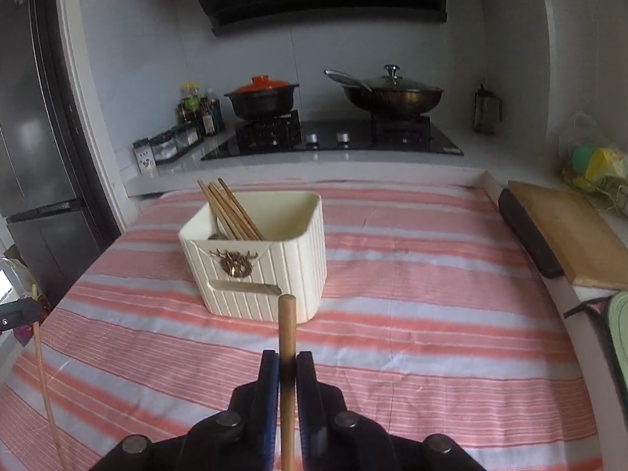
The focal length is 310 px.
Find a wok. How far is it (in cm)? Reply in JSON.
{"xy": [388, 97], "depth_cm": 69.1}
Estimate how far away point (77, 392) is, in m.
0.328
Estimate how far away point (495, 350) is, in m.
0.297
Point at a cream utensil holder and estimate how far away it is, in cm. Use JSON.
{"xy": [242, 278], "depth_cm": 35.5}
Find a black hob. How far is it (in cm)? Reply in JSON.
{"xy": [278, 135], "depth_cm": 90.1}
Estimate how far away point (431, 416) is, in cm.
25.8
